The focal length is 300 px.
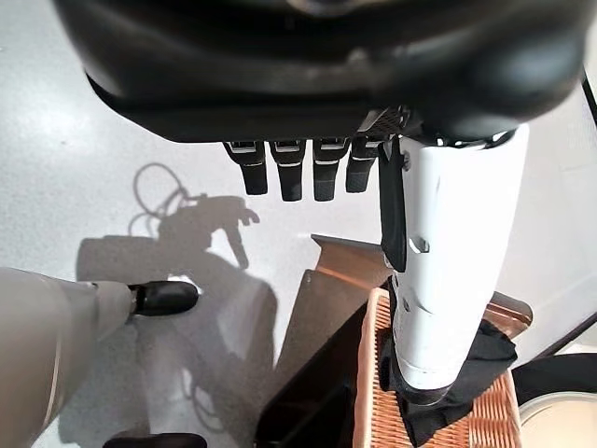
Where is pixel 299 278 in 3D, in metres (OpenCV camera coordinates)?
(-0.017, 0.137, 0.699)

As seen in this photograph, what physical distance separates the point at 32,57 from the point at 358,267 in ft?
2.63

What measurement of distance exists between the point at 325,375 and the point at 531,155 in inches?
42.60

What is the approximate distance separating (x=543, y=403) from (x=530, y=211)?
32.18 inches

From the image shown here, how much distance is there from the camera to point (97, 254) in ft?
1.88

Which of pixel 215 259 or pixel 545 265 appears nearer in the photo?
pixel 215 259

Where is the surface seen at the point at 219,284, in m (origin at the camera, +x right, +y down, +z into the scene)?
(-0.183, 0.136, 0.637)

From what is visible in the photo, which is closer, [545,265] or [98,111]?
[98,111]

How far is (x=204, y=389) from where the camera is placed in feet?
1.94

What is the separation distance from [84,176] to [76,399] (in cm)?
40.1

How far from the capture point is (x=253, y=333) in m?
0.64

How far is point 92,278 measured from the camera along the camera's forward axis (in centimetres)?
56.3

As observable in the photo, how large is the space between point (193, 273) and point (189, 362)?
0.563 ft

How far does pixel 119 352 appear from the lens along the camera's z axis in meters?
0.56

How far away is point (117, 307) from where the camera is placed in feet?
1.42

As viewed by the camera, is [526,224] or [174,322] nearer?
[174,322]

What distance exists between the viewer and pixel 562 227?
1.07m

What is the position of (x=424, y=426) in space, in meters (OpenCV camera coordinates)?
(0.121, 0.212, 0.312)

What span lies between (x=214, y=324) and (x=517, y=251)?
940 millimetres

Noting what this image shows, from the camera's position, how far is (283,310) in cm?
67.1

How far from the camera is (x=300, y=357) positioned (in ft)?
2.18
